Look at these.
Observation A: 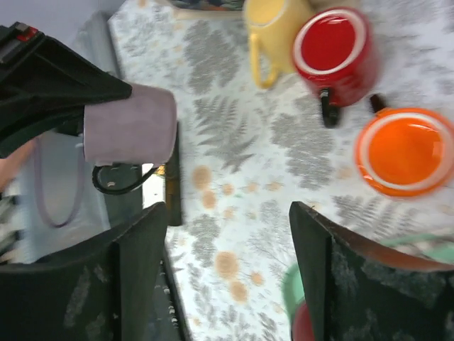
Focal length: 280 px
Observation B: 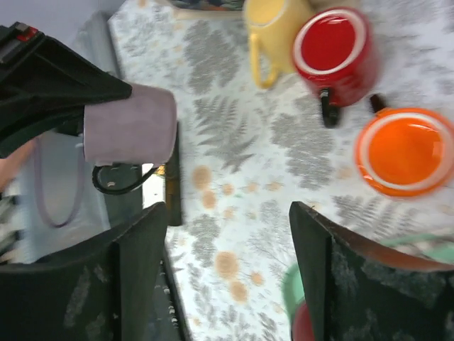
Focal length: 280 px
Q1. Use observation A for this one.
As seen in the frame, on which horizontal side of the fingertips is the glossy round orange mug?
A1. right

